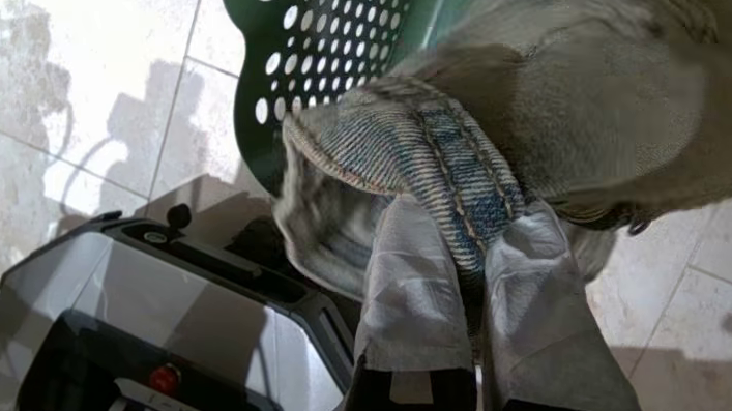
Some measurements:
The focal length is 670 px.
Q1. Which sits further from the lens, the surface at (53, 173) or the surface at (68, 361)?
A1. The surface at (53, 173)

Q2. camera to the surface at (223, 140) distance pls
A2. 0.902 m

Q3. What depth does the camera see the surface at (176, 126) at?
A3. 0.921 m

